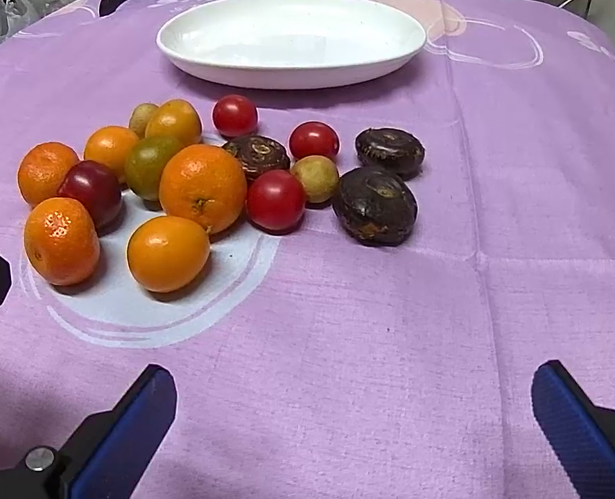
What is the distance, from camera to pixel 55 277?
18.1cm

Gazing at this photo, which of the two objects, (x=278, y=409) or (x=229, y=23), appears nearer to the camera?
(x=278, y=409)

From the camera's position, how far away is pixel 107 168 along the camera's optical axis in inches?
8.56

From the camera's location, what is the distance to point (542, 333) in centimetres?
17.0

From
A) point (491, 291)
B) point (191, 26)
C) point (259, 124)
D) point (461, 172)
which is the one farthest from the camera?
point (191, 26)

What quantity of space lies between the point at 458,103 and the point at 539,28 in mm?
285

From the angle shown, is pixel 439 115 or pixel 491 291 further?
pixel 439 115

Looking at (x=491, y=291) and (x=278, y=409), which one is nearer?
(x=278, y=409)

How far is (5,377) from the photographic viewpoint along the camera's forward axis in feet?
0.515

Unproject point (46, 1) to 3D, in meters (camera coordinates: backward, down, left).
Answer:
(-1.197, -0.923, 1.027)

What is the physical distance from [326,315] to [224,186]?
0.077 m

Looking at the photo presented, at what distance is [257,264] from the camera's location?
207mm

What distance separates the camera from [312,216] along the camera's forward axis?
0.754ft

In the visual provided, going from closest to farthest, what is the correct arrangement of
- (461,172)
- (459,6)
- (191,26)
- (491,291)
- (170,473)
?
(170,473), (491,291), (461,172), (191,26), (459,6)

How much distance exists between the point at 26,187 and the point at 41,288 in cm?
7.0

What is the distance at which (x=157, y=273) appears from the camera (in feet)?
0.585

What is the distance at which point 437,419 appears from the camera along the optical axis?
0.149m

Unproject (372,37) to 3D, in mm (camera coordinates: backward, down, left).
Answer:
(-409, -226, -64)

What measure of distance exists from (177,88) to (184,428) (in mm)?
283

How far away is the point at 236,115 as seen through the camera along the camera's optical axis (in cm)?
26.9

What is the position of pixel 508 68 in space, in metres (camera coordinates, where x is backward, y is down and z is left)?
(-0.363, -0.181, -0.196)

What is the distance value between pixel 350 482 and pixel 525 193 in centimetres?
19.9

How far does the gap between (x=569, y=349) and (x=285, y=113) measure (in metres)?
0.244
